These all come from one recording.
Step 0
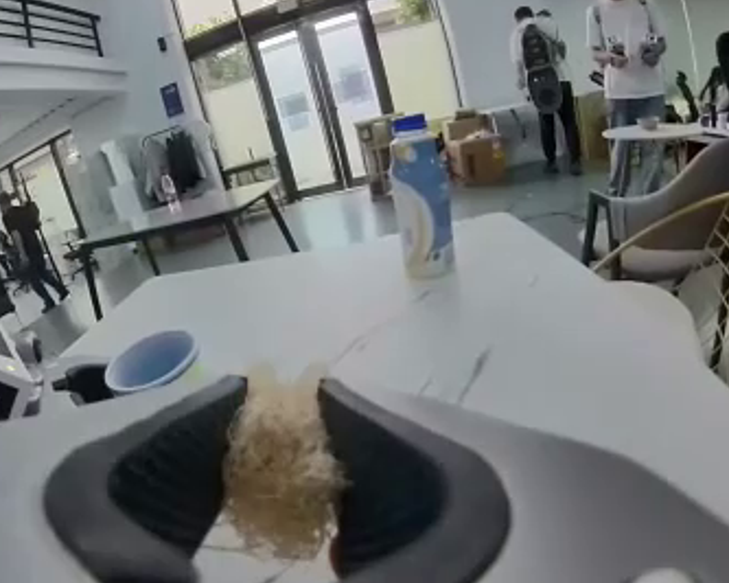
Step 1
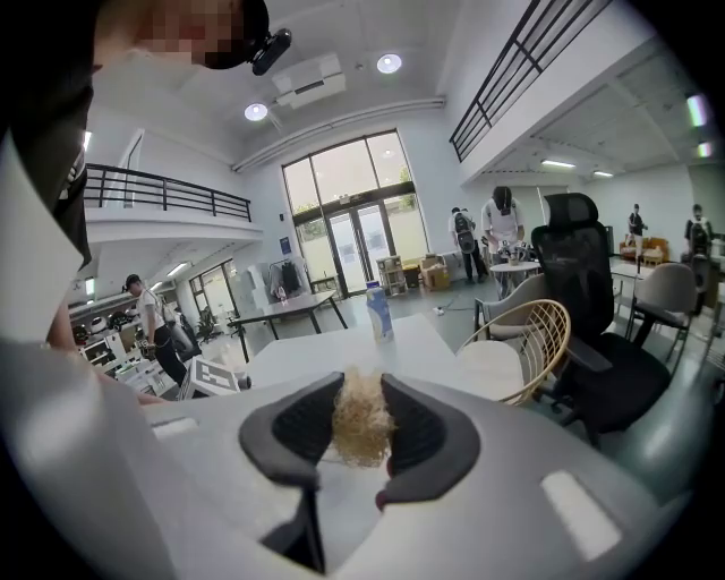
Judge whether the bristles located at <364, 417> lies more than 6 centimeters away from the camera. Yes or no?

Yes

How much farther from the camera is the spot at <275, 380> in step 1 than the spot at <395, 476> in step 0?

35 centimeters

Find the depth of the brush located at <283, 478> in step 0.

9 centimeters

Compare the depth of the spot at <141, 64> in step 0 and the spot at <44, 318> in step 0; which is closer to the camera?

The spot at <44, 318> in step 0

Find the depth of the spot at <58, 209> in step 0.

358 centimeters

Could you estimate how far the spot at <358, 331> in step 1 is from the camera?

64 centimeters

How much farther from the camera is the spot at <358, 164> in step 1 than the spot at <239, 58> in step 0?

59 centimeters

